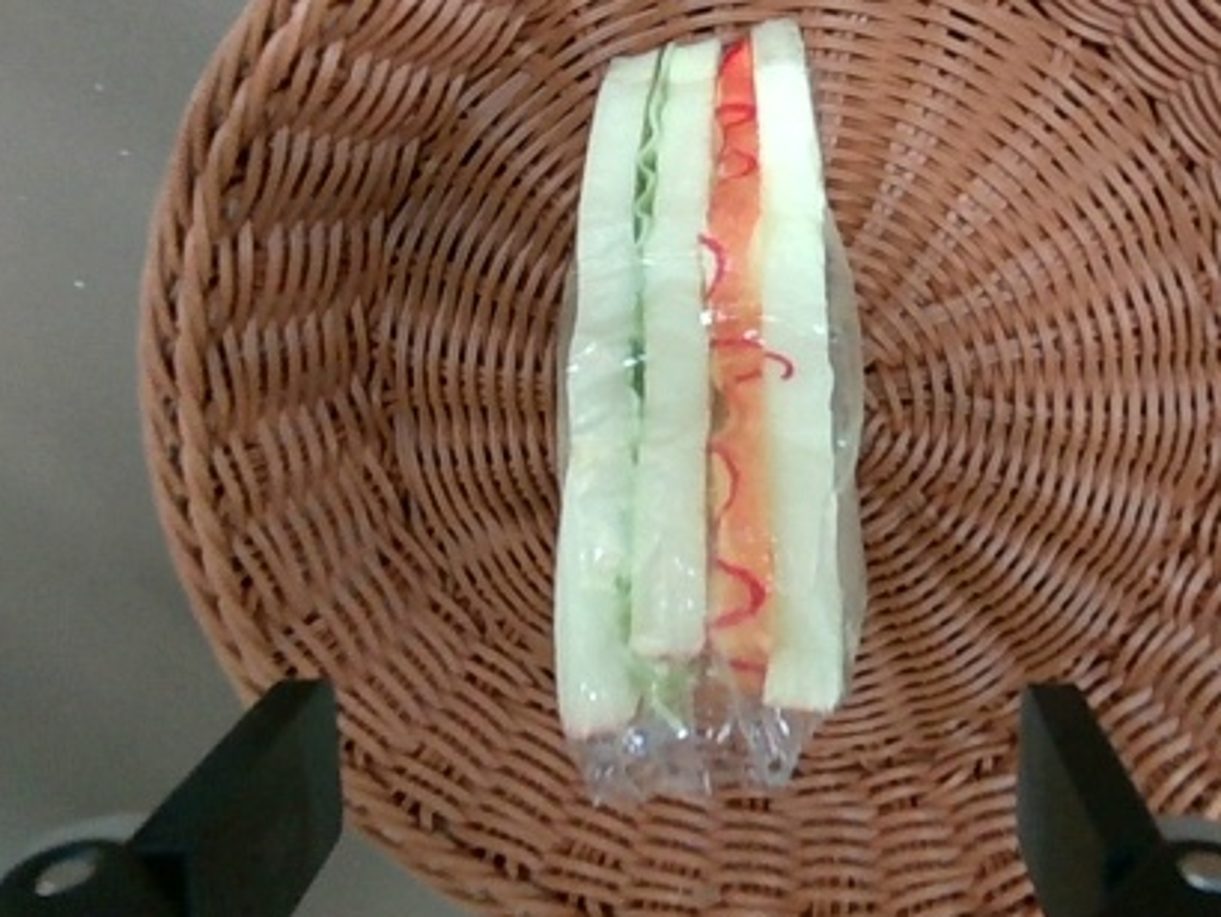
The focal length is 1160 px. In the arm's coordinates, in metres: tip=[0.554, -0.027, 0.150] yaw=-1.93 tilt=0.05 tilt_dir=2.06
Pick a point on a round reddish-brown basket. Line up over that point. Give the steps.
Round reddish-brown basket: pixel (1145, 203)
Spot straight below the gripper: (702, 624)
Offset right in the picture ≈ 0.100 m
Offset up in the picture ≈ 0.058 m
Picture right, in the arm's axes = (cos(yaw), sin(yaw)) = (cos(-1.93), sin(-1.93)) = (-0.352, -0.936)
Picture up, in the arm's axes = (-sin(yaw), cos(yaw)) = (0.936, -0.352)
Move = offset right × picture right + offset up × picture up = 0.100 × (-0.352, -0.936) + 0.058 × (0.936, -0.352) = (0.019, -0.114) m
New position = tip + move = (0.554, -0.027) + (0.019, -0.114) = (0.573, -0.141) m
Distance to move = √(0.019² + (-0.114)²) = 0.116 m
Lined up before the move (within 0.02 m)? 0.116 ≥ 0.02, so no
